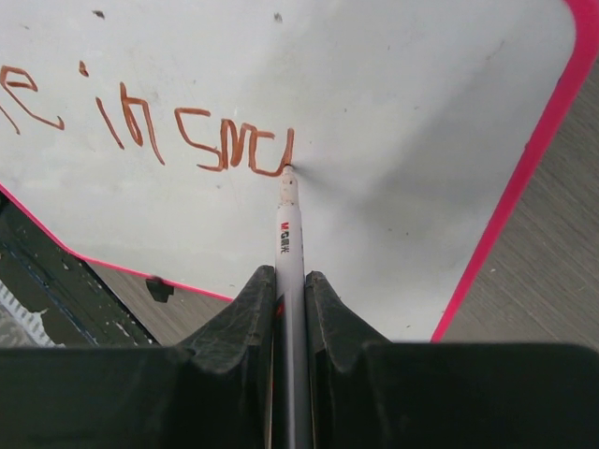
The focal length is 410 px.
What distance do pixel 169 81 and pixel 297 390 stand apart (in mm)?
130

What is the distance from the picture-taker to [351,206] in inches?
7.35

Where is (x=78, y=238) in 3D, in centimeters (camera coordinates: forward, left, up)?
(33.4, 18.3, -1.1)

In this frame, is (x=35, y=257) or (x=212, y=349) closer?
(x=212, y=349)

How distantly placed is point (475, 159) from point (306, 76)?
6.6cm

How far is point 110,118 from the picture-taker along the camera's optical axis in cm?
19.6

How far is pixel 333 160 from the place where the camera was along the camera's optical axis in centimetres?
16.7

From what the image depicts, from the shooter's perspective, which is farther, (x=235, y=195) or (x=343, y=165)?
(x=235, y=195)

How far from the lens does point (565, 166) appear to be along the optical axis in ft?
0.963

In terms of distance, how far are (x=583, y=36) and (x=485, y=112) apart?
31 mm

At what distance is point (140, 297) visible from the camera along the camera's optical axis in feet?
1.377

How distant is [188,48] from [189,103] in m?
0.027

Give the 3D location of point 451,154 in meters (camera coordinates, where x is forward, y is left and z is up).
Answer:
(0.145, -0.054, 0.025)

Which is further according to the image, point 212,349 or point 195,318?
point 195,318

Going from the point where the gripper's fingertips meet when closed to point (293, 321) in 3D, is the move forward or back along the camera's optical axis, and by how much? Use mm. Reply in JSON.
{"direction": "back", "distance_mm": 38}

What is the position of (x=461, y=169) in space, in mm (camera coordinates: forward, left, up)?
(149, -60, 20)

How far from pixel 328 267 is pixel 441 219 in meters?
0.083

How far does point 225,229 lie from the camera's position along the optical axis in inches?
9.84

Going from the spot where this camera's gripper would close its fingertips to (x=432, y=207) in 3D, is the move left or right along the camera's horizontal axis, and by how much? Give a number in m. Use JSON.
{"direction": "right", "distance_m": 0.059}

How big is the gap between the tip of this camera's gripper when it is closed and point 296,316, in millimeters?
37

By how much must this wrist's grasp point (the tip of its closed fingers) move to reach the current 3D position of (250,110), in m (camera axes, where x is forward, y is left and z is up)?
(0.013, 0.017, 0.065)

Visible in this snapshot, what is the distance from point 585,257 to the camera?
0.298 m

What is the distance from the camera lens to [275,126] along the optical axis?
0.541 ft

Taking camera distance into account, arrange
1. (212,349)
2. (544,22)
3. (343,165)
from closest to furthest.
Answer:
(212,349), (544,22), (343,165)

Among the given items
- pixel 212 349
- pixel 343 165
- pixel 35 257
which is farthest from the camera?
pixel 35 257

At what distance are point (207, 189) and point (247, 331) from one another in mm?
145

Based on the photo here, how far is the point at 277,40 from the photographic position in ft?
0.439
